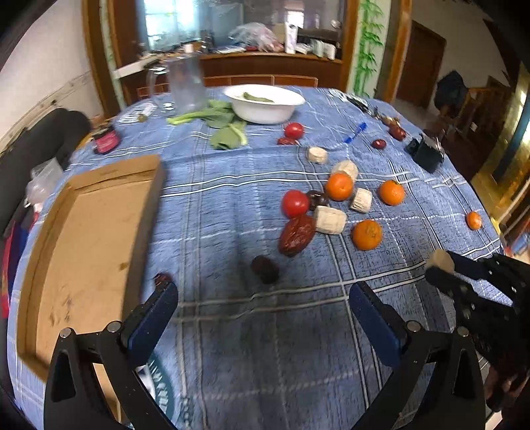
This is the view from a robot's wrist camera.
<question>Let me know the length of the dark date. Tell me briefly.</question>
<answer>Around 2.8 cm, longest side.</answer>
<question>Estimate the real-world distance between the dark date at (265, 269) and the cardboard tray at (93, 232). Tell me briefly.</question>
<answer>Straight line: 23.3 cm.</answer>
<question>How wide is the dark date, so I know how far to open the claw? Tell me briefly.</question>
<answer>Somewhere near 2.0 cm.</answer>
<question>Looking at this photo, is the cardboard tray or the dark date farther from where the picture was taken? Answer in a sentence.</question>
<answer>My answer is the cardboard tray.</answer>
